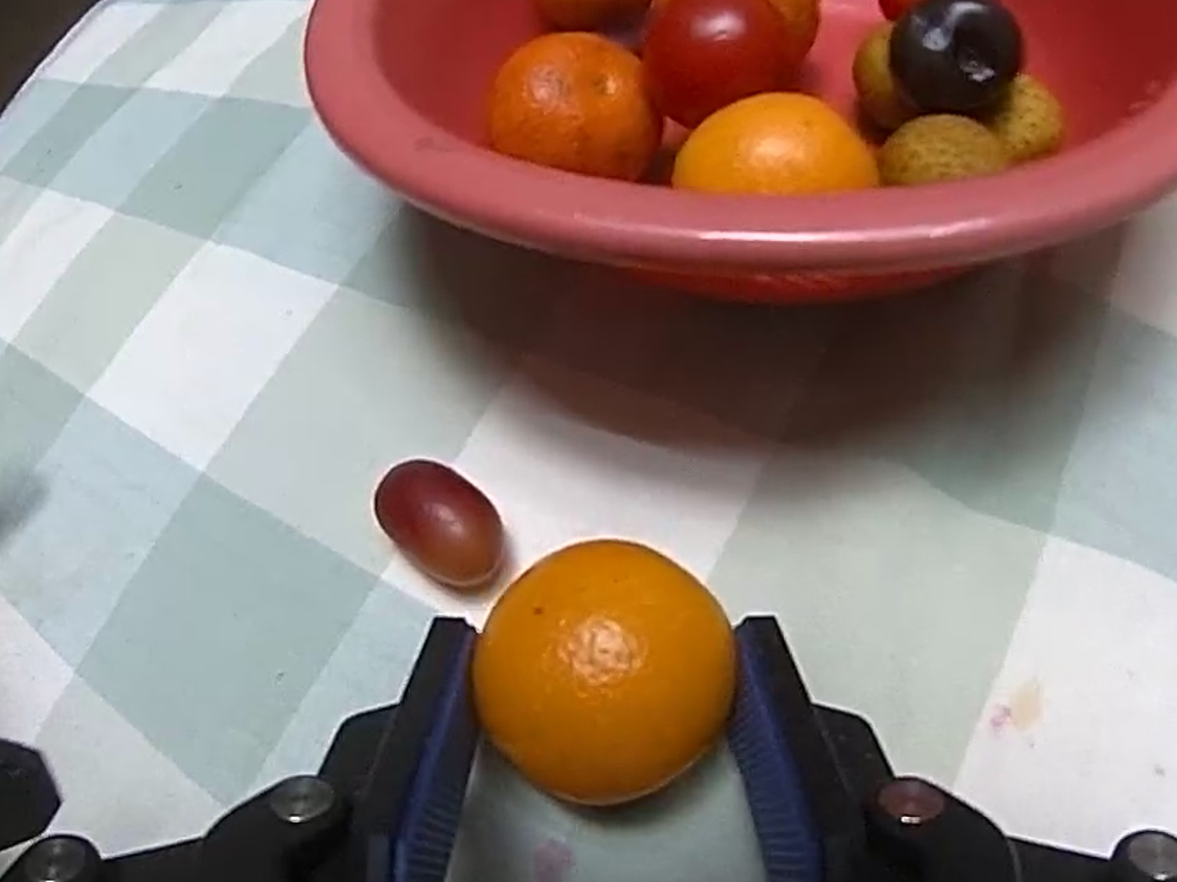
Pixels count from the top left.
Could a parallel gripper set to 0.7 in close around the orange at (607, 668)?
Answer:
No.
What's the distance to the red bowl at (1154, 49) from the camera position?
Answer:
13.0 cm.
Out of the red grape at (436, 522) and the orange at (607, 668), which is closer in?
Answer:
The orange.
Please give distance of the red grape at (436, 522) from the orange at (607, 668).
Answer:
4.9 cm.
